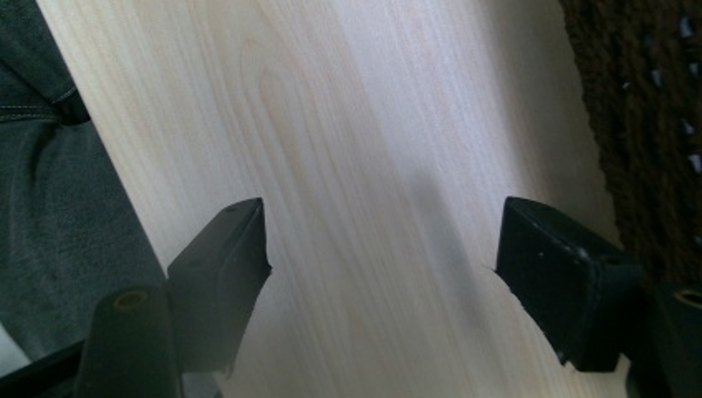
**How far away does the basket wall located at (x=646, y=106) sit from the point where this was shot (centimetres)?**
About 11.0 cm

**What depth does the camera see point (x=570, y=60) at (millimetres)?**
About 137 mm

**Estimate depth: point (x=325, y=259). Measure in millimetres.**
About 154 mm

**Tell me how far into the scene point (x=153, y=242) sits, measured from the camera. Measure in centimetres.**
About 15.4 cm

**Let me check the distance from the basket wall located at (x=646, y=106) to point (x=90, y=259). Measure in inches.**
About 11.6 in

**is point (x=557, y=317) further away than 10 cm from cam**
No

